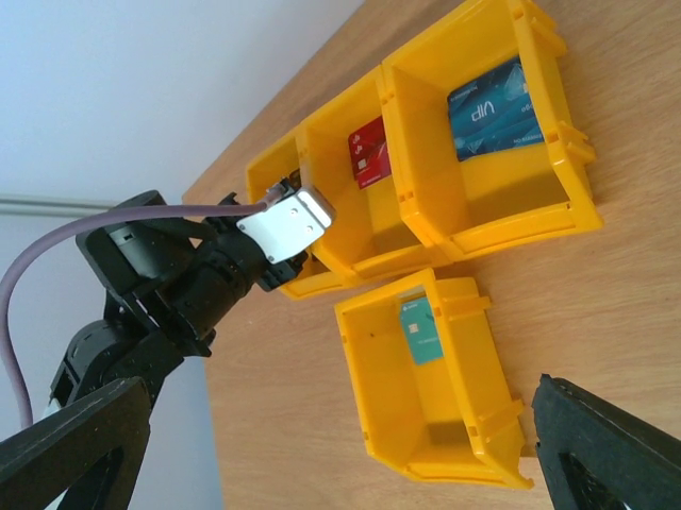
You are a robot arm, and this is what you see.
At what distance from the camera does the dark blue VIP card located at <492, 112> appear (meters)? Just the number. 0.359
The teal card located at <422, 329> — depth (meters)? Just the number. 0.418
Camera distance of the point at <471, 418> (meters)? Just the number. 0.299
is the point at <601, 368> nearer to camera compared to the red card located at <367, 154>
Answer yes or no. Yes
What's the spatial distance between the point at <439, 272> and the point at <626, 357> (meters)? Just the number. 0.164
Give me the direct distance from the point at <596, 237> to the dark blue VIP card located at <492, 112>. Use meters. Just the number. 0.135
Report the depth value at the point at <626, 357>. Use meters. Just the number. 0.294
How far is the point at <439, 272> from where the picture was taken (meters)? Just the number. 0.408
